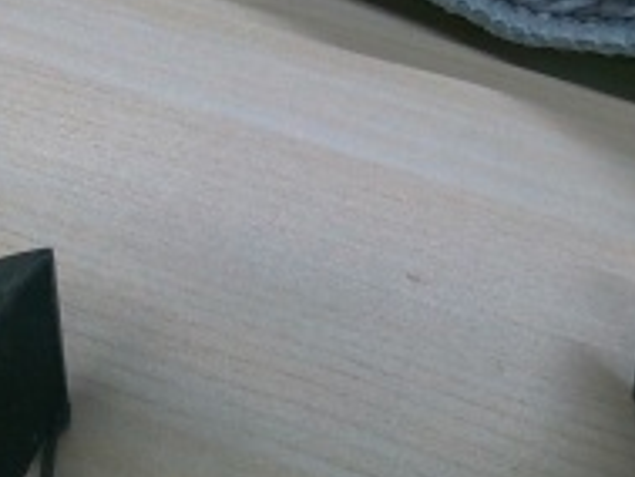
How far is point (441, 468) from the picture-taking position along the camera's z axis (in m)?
0.10

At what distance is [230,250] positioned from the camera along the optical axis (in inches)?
4.53

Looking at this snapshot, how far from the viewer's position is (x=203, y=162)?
0.12 meters

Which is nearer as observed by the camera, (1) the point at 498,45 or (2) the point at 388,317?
(2) the point at 388,317

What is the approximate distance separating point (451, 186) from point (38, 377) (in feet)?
0.24

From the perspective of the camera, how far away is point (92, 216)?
0.12m

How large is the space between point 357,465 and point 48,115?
0.08 meters

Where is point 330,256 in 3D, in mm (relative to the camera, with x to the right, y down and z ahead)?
(2, 3, 115)

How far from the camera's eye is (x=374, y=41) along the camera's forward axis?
5.40 inches

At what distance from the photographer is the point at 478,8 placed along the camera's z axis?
0.419 ft

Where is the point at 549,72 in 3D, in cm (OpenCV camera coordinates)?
(4.2, -3.0, 13.5)

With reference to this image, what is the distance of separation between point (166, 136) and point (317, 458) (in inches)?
2.37

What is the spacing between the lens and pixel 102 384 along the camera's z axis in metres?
0.10

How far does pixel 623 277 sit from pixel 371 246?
39 mm

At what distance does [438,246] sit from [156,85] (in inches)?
2.27

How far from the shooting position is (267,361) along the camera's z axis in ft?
0.35

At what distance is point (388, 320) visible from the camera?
0.11 m

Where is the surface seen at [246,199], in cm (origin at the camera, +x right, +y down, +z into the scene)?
(-1.2, -0.6, 12.0)

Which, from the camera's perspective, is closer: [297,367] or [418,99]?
[297,367]

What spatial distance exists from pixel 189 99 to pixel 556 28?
0.210 feet
